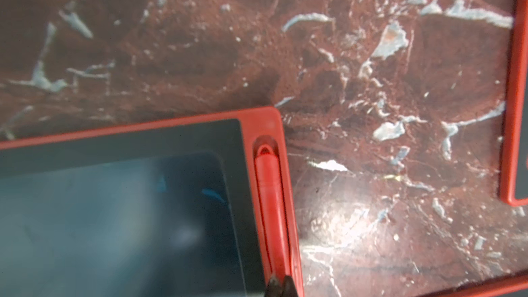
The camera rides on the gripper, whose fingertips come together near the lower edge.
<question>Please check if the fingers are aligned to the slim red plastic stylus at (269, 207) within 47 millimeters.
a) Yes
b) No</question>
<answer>a</answer>
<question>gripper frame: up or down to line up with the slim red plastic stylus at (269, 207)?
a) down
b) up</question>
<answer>b</answer>
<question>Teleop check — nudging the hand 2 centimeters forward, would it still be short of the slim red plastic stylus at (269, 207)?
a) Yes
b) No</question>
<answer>b</answer>
